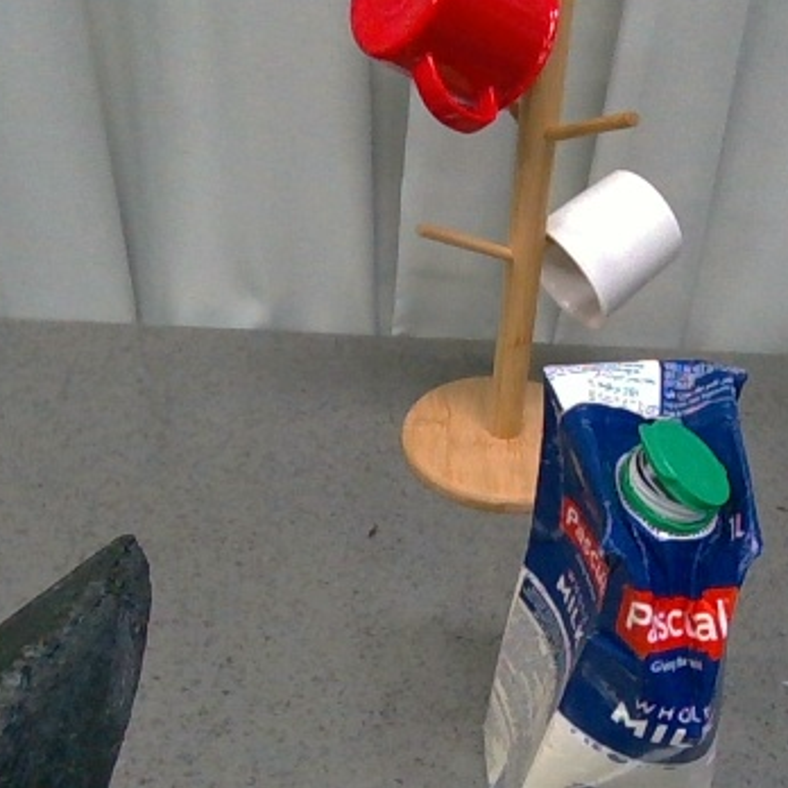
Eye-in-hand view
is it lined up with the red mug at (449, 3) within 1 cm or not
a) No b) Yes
a

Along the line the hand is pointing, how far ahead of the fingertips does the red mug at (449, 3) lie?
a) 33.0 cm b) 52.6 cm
a

